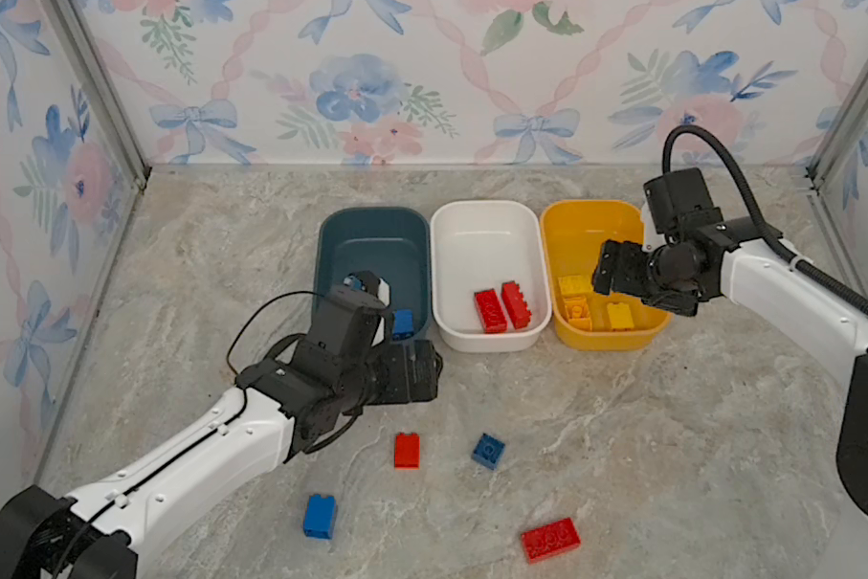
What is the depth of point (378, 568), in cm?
82.9
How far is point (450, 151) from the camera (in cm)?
123.9
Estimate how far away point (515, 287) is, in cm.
104.8
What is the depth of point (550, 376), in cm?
98.6
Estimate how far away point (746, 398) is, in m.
0.964
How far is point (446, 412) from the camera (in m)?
0.952
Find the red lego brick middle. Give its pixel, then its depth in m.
(521, 313), 1.024 m
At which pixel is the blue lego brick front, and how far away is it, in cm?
(320, 510), 85.3 cm
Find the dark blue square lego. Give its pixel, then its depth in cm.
(488, 449), 89.9 cm
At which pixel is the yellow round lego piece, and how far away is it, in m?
(575, 307), 1.006 m
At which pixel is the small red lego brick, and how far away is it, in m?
(408, 446), 0.915 m
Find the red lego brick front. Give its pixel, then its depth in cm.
(544, 543), 83.2 cm
